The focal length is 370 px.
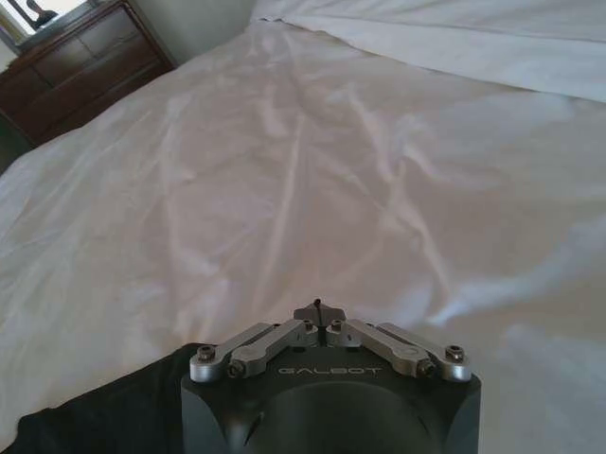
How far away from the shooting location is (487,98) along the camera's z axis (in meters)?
0.393

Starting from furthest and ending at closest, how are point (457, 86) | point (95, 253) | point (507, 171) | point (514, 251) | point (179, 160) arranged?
point (179, 160), point (95, 253), point (457, 86), point (507, 171), point (514, 251)

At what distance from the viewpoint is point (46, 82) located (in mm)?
2407

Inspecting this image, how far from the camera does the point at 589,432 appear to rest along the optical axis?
17.8 centimetres

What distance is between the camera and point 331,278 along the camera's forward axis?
32.6 centimetres

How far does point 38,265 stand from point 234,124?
0.404 metres

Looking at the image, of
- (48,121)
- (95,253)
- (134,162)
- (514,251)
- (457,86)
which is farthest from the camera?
(48,121)

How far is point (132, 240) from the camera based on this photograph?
1.755ft

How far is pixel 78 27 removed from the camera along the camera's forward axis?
230.6 cm

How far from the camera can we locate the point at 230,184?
52.2 cm

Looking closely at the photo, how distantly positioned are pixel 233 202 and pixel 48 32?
3017 mm

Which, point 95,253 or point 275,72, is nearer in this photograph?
point 95,253

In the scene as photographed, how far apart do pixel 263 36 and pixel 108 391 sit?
98.8cm

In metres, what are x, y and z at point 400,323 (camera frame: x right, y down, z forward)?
(0.070, 0.065, 0.257)

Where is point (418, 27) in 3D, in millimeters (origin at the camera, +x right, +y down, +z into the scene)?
(156, -264, 483)

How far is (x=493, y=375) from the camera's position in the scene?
0.210 m

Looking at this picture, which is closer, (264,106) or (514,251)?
(514,251)

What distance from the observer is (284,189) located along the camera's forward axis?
0.461 meters

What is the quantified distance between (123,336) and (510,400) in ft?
1.220

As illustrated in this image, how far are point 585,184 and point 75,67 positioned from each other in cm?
290.6

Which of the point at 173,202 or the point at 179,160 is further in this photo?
the point at 179,160

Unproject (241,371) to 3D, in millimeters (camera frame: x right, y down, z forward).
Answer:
(-19, 47, 122)

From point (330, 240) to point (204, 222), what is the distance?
19.7 centimetres
